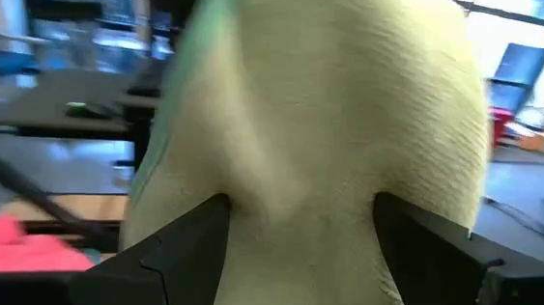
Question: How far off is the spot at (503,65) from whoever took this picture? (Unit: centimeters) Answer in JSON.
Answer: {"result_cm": 391.6}

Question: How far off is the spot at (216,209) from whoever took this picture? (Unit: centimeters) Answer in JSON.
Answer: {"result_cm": 9.0}

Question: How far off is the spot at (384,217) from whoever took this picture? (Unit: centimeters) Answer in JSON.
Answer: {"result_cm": 9.8}

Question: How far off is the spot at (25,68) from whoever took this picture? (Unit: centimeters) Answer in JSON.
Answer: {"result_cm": 251.2}

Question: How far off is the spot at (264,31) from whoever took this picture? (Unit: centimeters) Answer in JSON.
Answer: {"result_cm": 10.2}

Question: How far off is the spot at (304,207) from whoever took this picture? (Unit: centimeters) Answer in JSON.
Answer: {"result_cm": 10.8}

